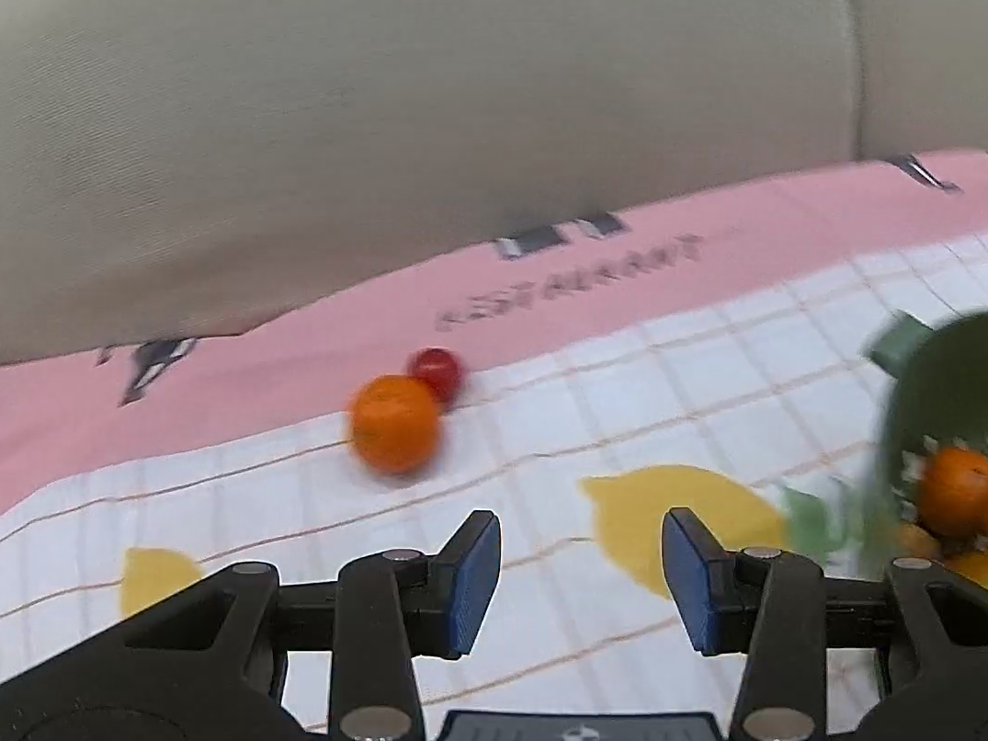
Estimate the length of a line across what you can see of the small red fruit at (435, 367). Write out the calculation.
True size ≈ 3.0 cm
Edge pixels: (417, 351), (460, 391)
Size in pixels = √((460 − 417)² + (391 − 351)²) = 59 px
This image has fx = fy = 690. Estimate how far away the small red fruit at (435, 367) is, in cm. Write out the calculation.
Depth = focal length × true size ÷ size in pixels = 690 × 3.0 ÷ 59 = 35.1 cm
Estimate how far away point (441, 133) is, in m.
0.412
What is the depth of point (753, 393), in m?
0.345
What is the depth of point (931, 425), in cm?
30.2
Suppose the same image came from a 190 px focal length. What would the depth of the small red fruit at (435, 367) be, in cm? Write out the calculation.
Depth = focal length × true size ÷ size in pixels = 190 × 3.0 ÷ 59 = 9.7 cm
